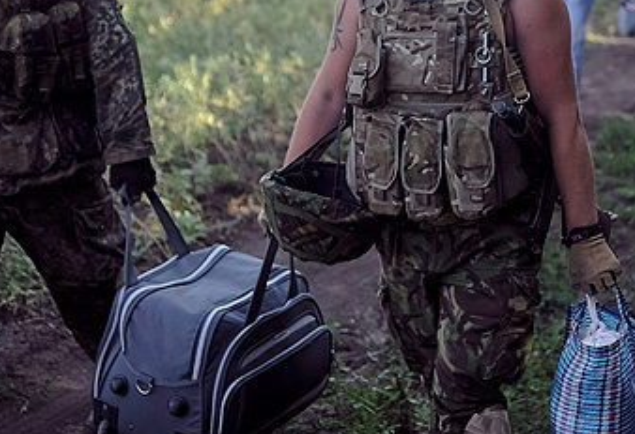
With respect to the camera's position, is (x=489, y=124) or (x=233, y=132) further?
(x=233, y=132)

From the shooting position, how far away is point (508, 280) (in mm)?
2997

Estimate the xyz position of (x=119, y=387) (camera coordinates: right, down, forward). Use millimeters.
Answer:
(-591, 509, 3332)

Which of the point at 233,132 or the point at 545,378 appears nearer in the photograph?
the point at 545,378

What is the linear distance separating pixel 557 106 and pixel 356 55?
0.57 meters

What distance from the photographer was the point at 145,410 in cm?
329

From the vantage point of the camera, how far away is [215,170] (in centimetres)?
688

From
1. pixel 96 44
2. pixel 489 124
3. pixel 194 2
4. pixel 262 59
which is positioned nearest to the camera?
pixel 489 124

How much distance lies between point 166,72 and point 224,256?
560 centimetres

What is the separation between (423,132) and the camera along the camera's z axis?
9.48 ft

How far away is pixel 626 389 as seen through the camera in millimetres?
2800

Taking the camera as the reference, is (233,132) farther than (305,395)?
Yes

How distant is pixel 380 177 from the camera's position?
2969 millimetres

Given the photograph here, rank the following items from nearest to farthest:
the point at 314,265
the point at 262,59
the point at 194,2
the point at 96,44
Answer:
1. the point at 96,44
2. the point at 314,265
3. the point at 262,59
4. the point at 194,2

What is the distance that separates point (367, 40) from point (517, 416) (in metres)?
1.81

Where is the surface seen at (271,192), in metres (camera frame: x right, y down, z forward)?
(-0.13, -0.07, 3.07)

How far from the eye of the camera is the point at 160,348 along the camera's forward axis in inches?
129

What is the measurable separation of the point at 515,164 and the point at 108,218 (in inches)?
61.7

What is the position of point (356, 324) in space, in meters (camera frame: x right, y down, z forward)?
(0.18, 0.50, 5.18)

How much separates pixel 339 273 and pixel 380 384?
1.47m

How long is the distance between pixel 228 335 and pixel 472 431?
768 mm

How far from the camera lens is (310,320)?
3.57 metres

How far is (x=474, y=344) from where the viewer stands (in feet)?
9.80
